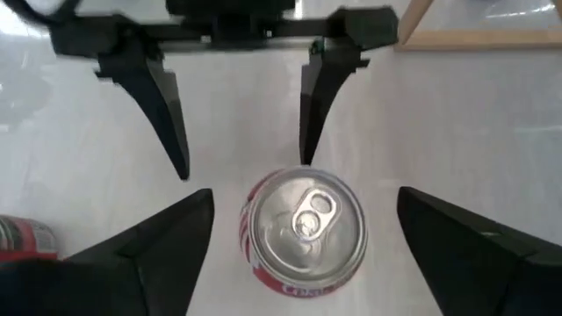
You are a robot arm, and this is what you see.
In the photo, the can at 28,241 is found to the left of the gripper.
Along where the gripper points, the separation between its tips and the can at 28,241 is 63 millimeters.
The axial distance from the jaws to the canned beverage at 303,229 is 7 millimeters.
Lining up the fingers on the canned beverage at 303,229 means moving them 1 millimeter to the left and 15 millimeters down.
Looking through the wrist camera, the vertical separation between the gripper's forward line and the can at 28,241 is 65 millimeters down.
